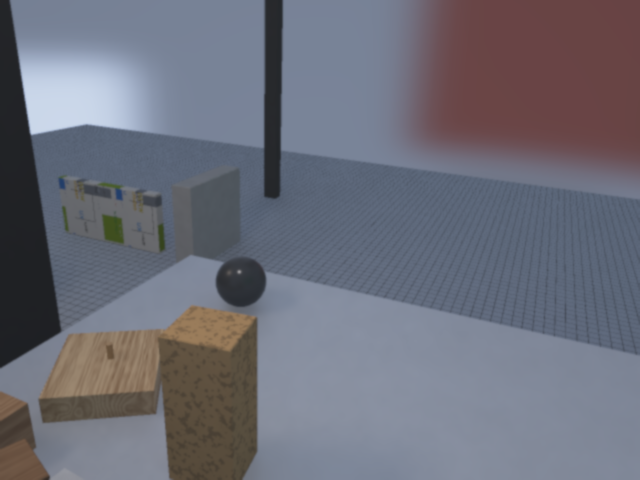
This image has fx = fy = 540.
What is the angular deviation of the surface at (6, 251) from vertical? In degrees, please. 0
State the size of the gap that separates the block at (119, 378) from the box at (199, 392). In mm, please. 49
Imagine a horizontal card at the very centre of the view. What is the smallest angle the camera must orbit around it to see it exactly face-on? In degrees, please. 68
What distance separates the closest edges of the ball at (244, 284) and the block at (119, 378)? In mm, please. 91
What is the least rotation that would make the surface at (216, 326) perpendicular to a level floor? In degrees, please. 90
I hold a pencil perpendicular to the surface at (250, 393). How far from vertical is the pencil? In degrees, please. 90
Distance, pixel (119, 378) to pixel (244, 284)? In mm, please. 183
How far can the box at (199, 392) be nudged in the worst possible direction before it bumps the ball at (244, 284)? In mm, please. 198
